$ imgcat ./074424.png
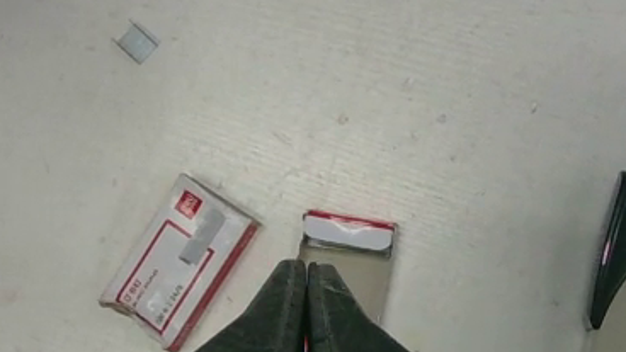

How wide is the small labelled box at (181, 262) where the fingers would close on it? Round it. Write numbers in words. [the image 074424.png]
four centimetres
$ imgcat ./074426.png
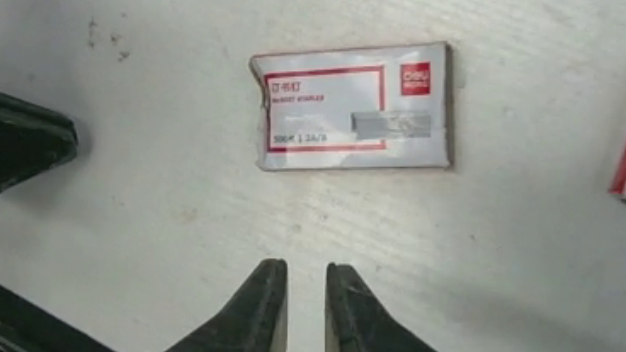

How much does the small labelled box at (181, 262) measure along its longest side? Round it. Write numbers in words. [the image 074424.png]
six centimetres
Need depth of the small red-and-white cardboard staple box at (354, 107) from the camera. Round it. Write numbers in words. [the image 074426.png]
twenty-two centimetres
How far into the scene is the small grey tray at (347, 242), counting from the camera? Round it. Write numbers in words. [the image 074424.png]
twenty-eight centimetres
